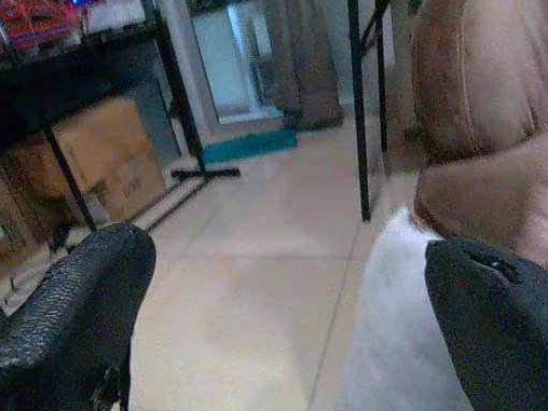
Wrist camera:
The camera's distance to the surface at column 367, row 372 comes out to 23.2 in.
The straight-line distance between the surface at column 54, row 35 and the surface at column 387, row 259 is 44.1 in.
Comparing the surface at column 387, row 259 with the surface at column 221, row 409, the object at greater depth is the surface at column 221, row 409.
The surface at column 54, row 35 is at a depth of 47.4 in.
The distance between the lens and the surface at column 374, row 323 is 22.9 in.
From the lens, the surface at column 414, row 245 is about 22.7 in away.
